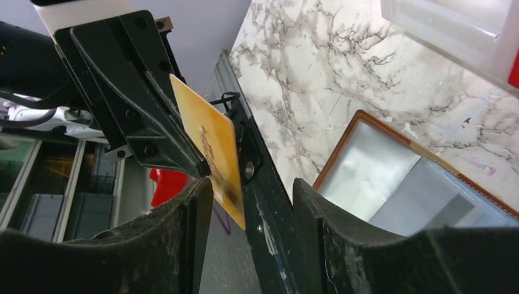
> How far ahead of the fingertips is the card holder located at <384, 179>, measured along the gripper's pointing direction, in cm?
5.5
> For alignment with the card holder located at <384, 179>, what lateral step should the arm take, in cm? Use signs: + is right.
+12.0
